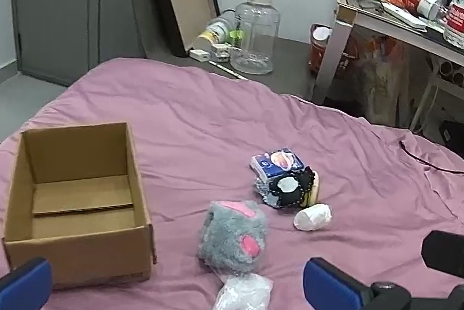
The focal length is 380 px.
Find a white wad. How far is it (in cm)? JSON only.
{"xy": [313, 216], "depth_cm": 47.8}
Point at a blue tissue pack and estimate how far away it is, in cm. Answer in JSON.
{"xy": [277, 163], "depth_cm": 60.0}
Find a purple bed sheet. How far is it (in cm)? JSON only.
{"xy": [363, 160], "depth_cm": 64.5}
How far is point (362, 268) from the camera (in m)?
0.464
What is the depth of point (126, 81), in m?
0.807
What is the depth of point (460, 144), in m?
1.011
